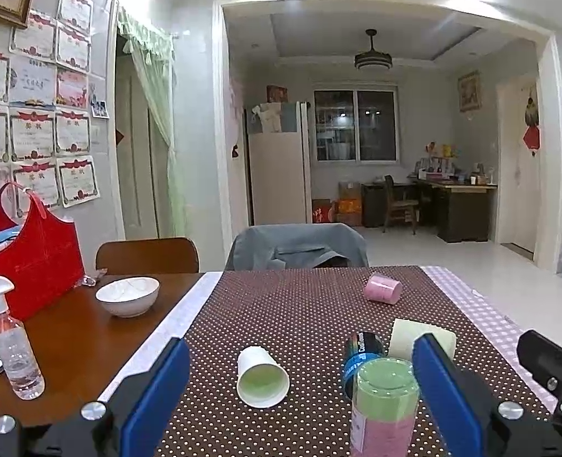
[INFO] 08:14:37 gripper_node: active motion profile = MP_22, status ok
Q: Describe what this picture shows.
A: A robot gripper's view of a home dining table with several cups, a bowl and a red bag on it, with certificates on the wall and another room with a fridge and desk behind.
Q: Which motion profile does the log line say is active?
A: MP_22
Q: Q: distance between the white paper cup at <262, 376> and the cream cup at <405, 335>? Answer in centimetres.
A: 22.3
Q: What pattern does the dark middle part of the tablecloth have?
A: It is covered in small white polka dots.
